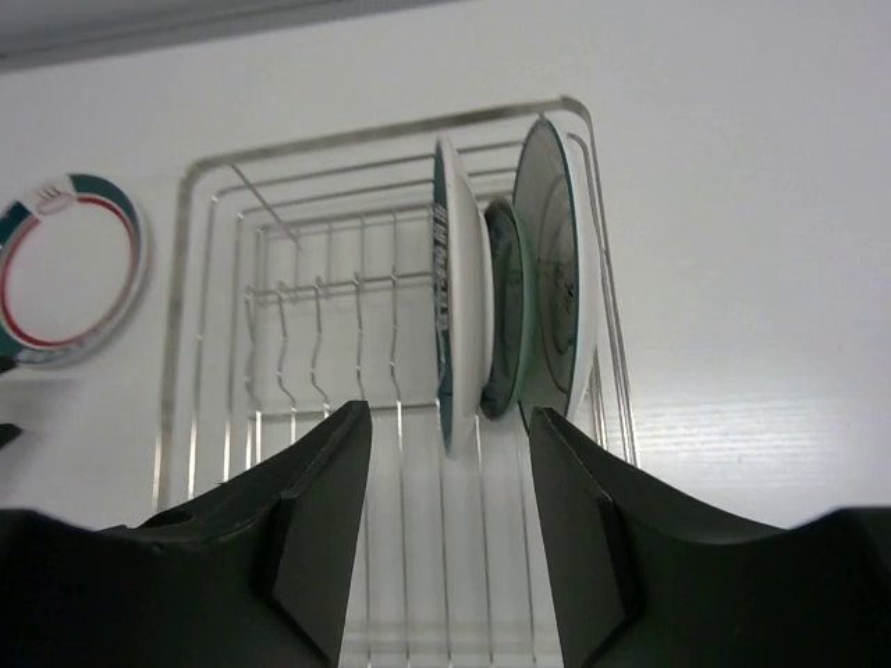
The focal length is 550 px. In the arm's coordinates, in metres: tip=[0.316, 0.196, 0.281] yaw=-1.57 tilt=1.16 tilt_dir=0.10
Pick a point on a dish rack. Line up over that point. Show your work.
Dish rack: at (301, 313)
Spot straight below the gripper: (539, 475)
Offset right in the image ≈ -0.202 m
Offset up in the image ≈ 0.145 m
Image right, in the arm's axes = (cos(yaw), sin(yaw)) = (cos(-1.57), sin(-1.57)) = (0.001, -1.000)
Image up, in the arm's axes = (-sin(yaw), cos(yaw)) = (1.000, 0.001)
Move = offset right * image right + offset up * image up = -0.202 * (0.001, -1.000) + 0.145 * (1.000, 0.001) = (0.145, 0.202) m
New position = tip + move = (0.316, 0.196) + (0.145, 0.202) = (0.461, 0.398) m
Length of the move = sqrt(0.145^2 + 0.202^2) = 0.249 m
Lined up already (within 0.02 m)? 0.249 >= 0.02, so no
